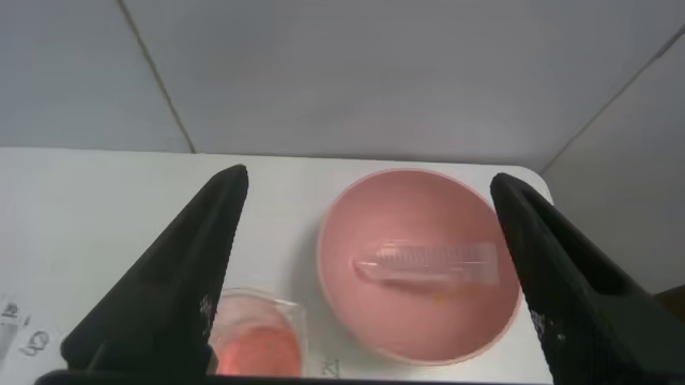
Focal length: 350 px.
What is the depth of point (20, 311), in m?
0.280
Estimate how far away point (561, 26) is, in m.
0.249
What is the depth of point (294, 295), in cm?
30.0
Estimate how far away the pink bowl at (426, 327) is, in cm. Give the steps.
True size ≈ 14.6 cm
Edges: (381, 172), (448, 363)
Size in the image = sqrt((448 - 381)^2 + (363 - 172)^2) = 202 px
Distance = focal length * true size / size in the image = 350 * 14.6 / 202 = 25.3 cm
